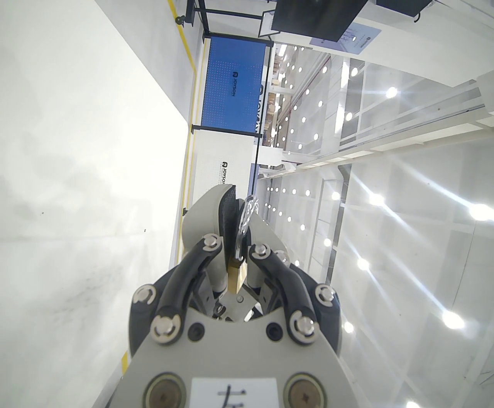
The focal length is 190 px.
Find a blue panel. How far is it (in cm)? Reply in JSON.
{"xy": [231, 88], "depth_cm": 299.0}
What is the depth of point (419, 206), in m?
4.47
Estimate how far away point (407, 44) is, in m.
2.19
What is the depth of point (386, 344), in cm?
522.4
